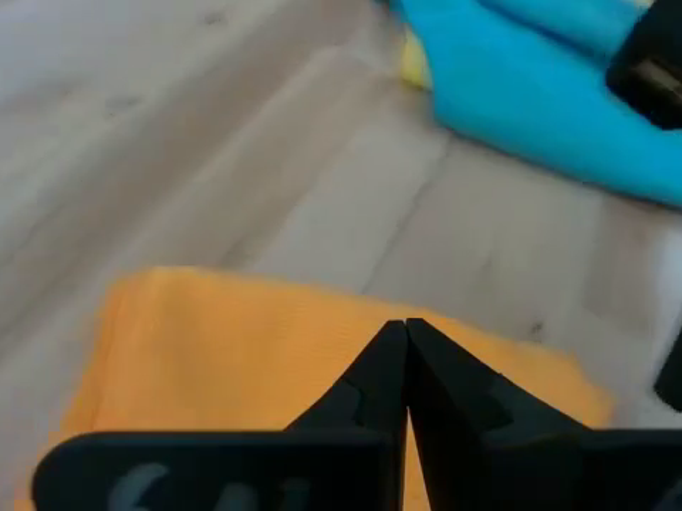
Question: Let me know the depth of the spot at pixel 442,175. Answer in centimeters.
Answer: 24.0

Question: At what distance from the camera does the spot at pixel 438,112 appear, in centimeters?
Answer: 24.7

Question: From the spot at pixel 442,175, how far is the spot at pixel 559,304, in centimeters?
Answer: 8.7

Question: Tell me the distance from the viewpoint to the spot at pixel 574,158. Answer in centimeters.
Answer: 25.0

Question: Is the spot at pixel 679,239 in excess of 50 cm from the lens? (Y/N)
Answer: N

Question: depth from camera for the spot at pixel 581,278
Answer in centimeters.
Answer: 22.6

